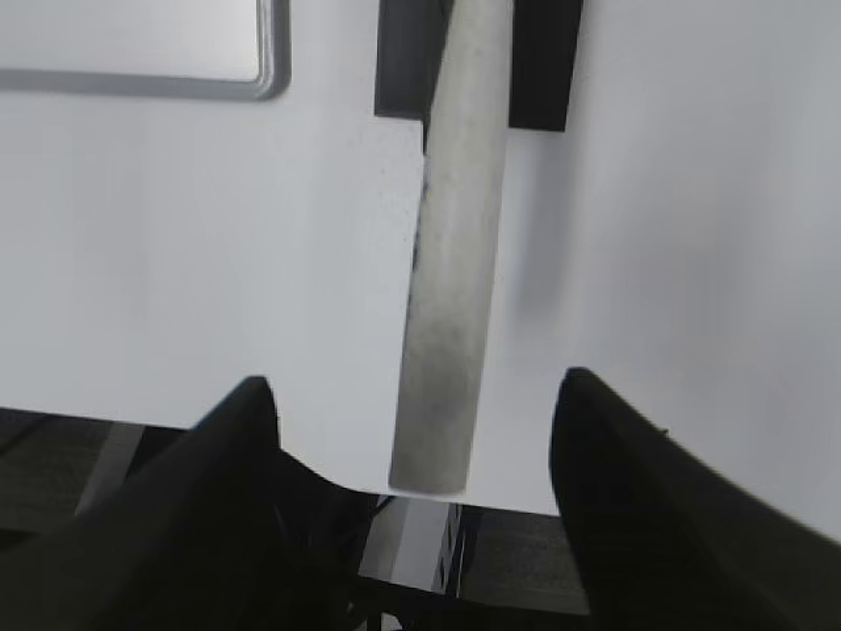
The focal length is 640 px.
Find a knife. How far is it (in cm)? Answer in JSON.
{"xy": [447, 303], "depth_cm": 14.0}
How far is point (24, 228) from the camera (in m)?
0.298
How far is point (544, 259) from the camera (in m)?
0.283
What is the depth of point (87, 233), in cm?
29.6
